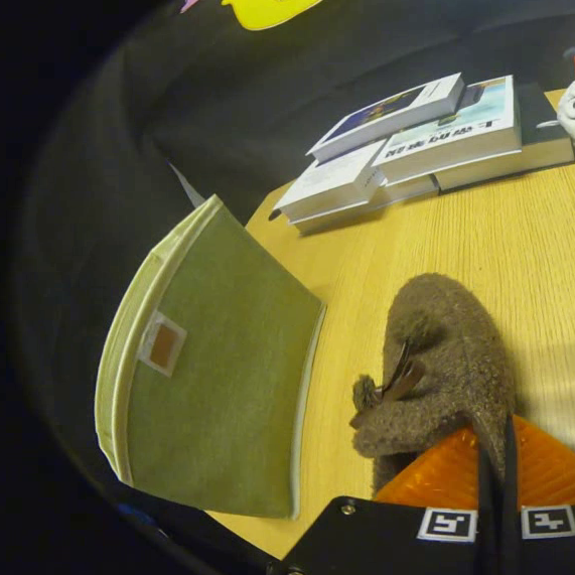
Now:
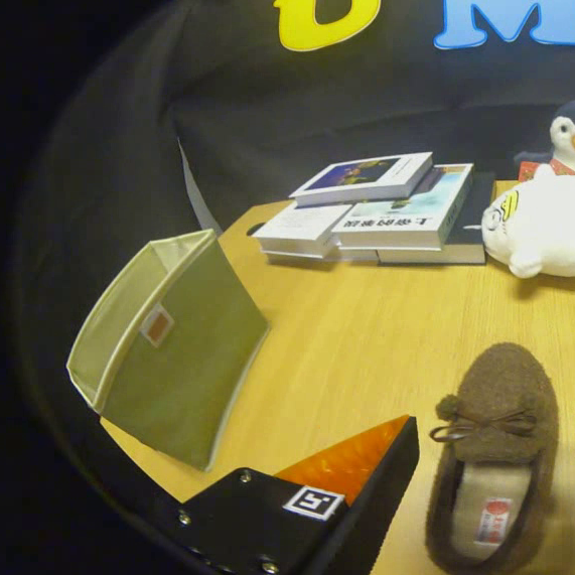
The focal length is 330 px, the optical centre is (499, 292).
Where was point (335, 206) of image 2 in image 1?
[366, 147]
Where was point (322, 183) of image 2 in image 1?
[342, 130]
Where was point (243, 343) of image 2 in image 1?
[293, 337]
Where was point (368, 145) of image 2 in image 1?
[380, 91]
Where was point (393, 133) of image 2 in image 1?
[404, 74]
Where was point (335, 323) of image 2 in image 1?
[410, 271]
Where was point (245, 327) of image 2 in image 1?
[290, 314]
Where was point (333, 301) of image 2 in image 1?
[397, 249]
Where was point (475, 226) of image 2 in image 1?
[551, 122]
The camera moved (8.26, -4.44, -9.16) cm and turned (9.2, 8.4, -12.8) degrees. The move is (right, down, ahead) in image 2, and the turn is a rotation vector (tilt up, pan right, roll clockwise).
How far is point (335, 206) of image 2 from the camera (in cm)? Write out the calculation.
Match in image 1: (366, 147)
Lens distortion: too large to triangulate
Depth ≈ 49.6 cm
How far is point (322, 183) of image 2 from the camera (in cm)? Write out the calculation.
Match in image 1: (342, 130)
Lens distortion: too large to triangulate
Depth ≈ 52.1 cm
